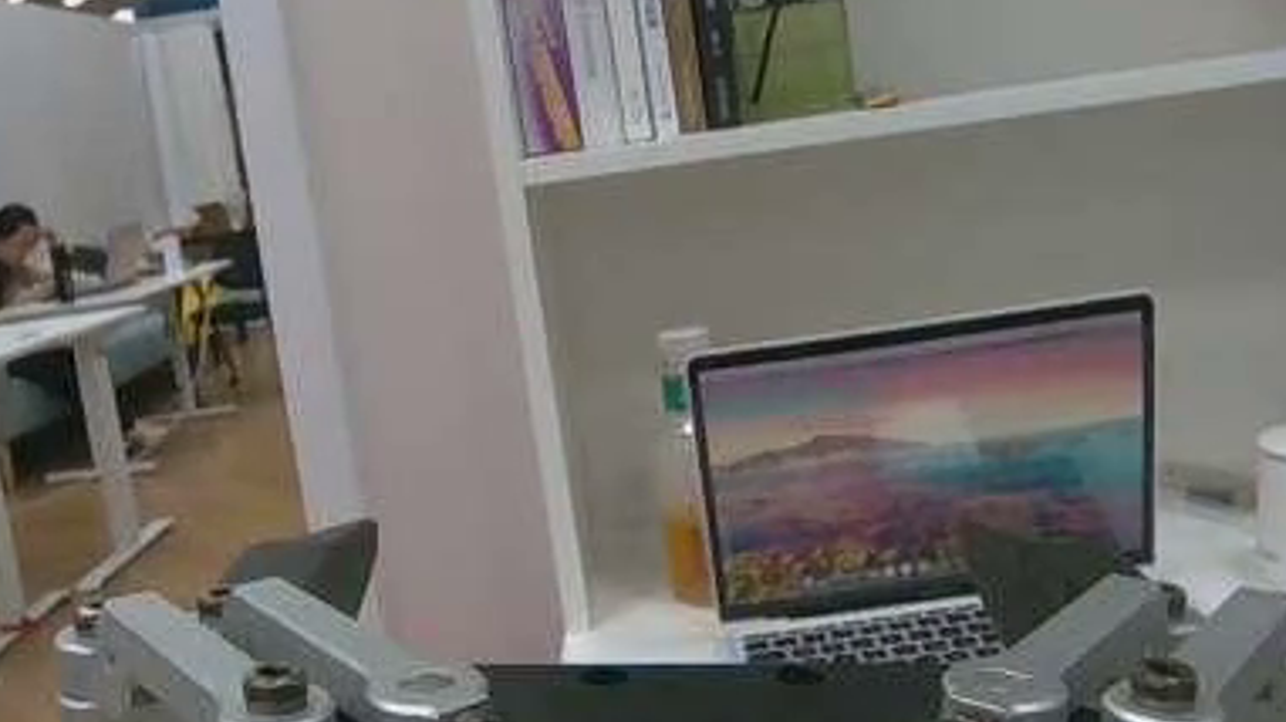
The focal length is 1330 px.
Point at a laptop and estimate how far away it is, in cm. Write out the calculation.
Pixel: (852, 447)
Edge pixels: (708, 522), (1152, 461)
Apparent size = √((1152 − 708)² + (522 − 461)²) = 448 px
True size ≈ 29.4 cm
Distance = focal length × true size ÷ apparent size = 1330 × 29.4 ÷ 448 = 87.3 cm
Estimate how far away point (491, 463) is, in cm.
120.2
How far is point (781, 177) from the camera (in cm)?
115.7
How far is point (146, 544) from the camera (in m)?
4.047
